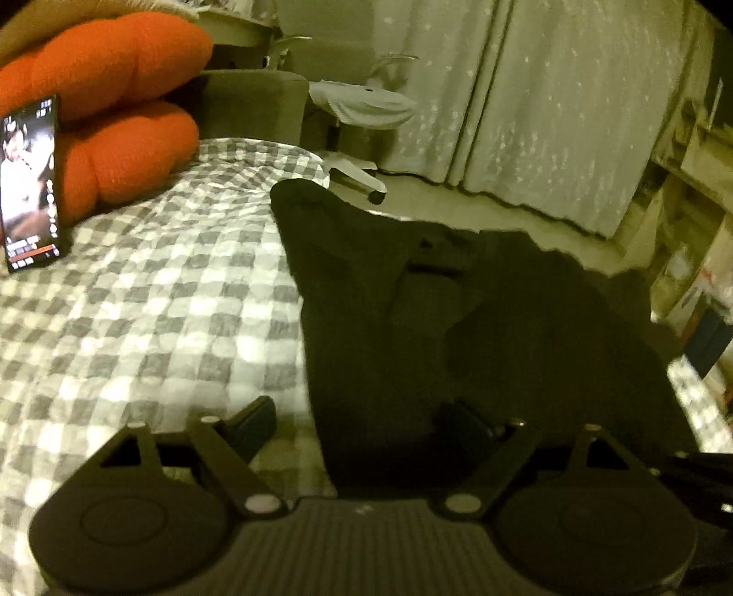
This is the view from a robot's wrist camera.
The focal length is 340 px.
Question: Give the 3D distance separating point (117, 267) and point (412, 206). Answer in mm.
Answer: 1354 mm

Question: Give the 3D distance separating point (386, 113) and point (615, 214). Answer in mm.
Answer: 1561 mm

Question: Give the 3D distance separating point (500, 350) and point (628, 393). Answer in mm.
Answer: 117 mm

